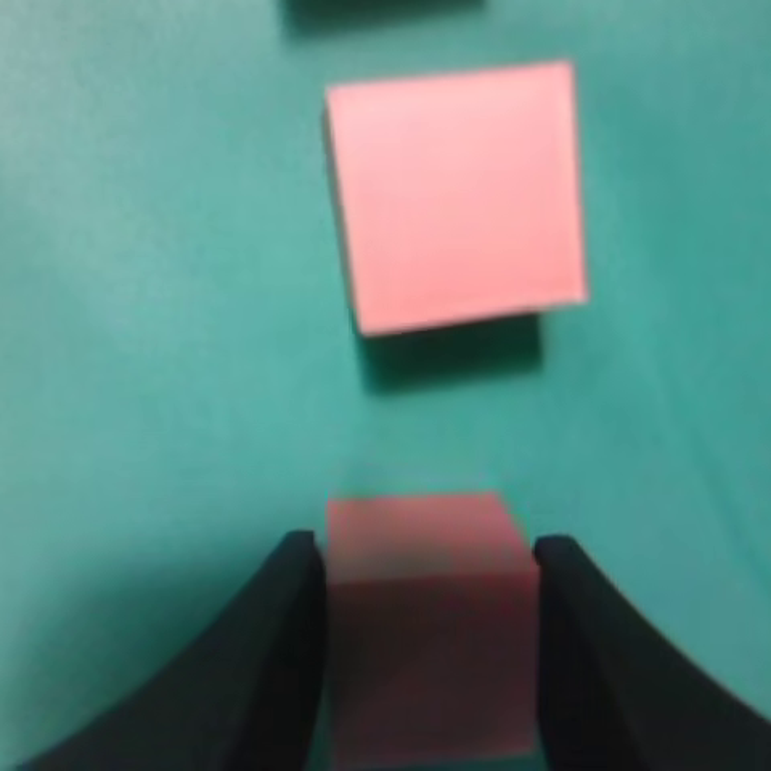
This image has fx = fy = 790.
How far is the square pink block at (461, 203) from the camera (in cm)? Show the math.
Real span ≈ 3.0 cm
Edges: (448, 74), (474, 319)
Span in pixels = sqrt((474 - 448)^2 + (319 - 74)^2) = 246 px
Depth = focal length * real span / span in pixels = 790 * 3.0 / 246 = 9.6 cm
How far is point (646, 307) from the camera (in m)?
0.136
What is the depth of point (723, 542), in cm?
15.0
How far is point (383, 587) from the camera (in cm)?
10.1
